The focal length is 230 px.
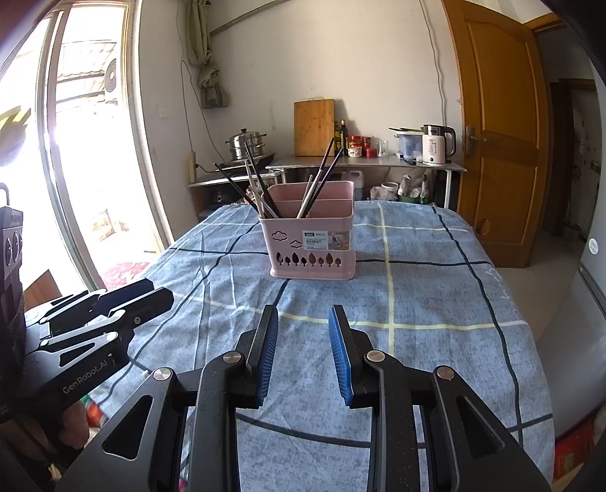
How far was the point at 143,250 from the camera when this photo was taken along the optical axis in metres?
2.099

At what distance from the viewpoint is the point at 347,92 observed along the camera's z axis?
1.377m

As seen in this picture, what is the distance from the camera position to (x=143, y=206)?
135.0 cm

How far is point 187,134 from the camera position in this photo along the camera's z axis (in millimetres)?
1419

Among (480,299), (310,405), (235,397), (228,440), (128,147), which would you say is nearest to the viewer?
(228,440)

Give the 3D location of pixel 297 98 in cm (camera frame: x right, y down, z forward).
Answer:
(-3.5, -118.7, 149.3)

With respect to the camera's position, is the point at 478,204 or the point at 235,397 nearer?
the point at 235,397

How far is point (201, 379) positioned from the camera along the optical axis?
0.066 m

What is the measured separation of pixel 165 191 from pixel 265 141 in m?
0.884

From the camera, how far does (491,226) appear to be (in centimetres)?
121.9

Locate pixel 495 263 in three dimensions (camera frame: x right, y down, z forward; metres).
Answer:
(1.489, 0.071, 1.332)

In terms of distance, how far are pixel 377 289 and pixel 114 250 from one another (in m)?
3.433

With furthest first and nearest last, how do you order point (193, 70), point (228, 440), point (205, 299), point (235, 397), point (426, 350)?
point (193, 70) > point (205, 299) > point (426, 350) > point (235, 397) > point (228, 440)

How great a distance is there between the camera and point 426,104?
1241 millimetres

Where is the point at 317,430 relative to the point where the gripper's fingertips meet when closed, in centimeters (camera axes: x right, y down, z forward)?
(1.4, 13.4, 4.8)

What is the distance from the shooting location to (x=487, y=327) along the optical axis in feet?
0.762

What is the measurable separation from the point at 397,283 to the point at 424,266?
0.254ft

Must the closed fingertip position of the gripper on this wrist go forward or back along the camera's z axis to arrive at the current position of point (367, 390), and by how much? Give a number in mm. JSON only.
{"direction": "back", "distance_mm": 62}

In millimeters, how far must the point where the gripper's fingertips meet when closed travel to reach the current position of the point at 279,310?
211

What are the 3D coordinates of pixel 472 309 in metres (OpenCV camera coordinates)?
(0.249, 0.080, 0.267)

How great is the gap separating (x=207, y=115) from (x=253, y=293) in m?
1.861

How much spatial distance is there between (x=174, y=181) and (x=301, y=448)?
168.8 centimetres

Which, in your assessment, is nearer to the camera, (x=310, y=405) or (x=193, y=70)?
(x=310, y=405)

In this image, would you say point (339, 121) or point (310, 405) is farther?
point (339, 121)

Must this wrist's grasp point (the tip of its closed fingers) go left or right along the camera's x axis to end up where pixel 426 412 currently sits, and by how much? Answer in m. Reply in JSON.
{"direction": "right", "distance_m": 0.043}

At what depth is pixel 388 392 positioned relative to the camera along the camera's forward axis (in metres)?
0.060

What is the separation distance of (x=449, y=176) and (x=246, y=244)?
1198mm
